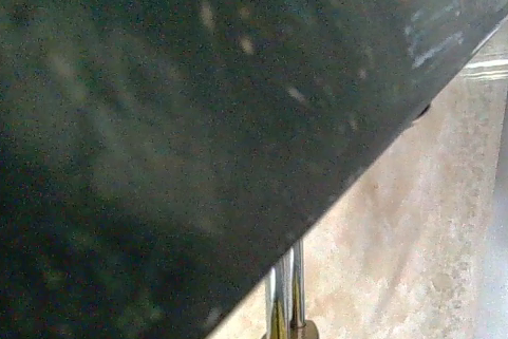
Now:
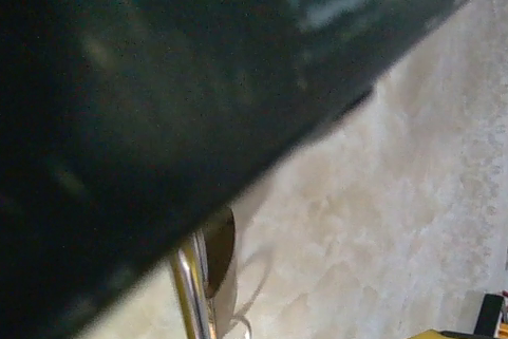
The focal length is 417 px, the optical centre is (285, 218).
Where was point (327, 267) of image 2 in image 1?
out of view
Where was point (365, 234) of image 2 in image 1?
[345, 333]
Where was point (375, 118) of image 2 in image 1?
[362, 229]
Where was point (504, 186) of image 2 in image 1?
[470, 283]
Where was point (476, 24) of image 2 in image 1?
[453, 143]
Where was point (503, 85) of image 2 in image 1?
[473, 193]
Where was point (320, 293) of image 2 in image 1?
out of view
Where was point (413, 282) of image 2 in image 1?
out of view
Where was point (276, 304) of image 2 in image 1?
out of view
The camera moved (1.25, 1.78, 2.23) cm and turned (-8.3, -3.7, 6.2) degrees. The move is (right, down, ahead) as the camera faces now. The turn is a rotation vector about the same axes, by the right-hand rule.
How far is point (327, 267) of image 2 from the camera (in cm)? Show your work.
In image 1: out of view, so can't triangulate
Depth by eye ≈ 19.1 cm
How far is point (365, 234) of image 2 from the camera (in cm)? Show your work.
In image 1: (345, 333)
Lens distortion: small
Corrected for the turn = (345, 333) rotated by (8.3, 3.7, -6.2) degrees = (379, 263)
Parallax in y = 263 - 234 = 29 px
Pixels from centre = 263 - 218 = 45 px
Depth = (focal length * move down - pixels from centre * move ahead) / parallax = (417 * 1.78 - 45 * 2.23) / 29 = (742.26 - 100.35) / 29 = 641.91 / 29 = 22.1 cm
